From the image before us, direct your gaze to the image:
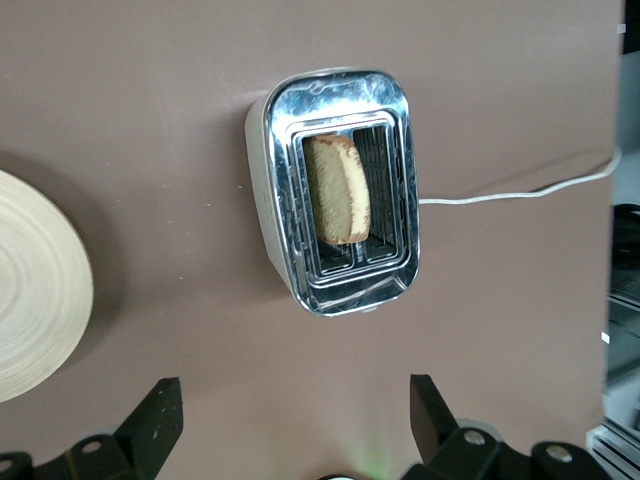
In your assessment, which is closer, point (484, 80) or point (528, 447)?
point (484, 80)

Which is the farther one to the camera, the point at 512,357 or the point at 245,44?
the point at 512,357

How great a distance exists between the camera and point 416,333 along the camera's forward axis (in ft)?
2.24

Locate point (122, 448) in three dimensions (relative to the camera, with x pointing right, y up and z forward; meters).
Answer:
(-0.057, -0.059, 0.110)

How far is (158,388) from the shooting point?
0.14 metres

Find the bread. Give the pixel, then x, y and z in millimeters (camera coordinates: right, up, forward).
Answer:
(337, 190), at (14, 47, 356)

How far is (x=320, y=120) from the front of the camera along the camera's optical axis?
0.36 m

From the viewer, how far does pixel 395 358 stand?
0.68 metres

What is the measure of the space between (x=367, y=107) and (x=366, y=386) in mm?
492

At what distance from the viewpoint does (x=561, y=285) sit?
2.490 ft

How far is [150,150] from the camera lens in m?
0.49

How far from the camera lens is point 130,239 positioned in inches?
20.06

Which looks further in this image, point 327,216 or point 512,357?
point 512,357

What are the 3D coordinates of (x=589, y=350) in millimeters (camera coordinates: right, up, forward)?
(580, -237, 832)

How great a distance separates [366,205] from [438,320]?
42.3 centimetres

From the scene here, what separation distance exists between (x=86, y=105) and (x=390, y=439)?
72.5 centimetres

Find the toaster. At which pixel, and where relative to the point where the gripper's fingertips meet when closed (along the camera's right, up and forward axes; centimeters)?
[334,95], offset (2.2, 19.6, 19.7)

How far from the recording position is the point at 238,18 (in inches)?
19.02

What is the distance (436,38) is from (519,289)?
1.541 feet
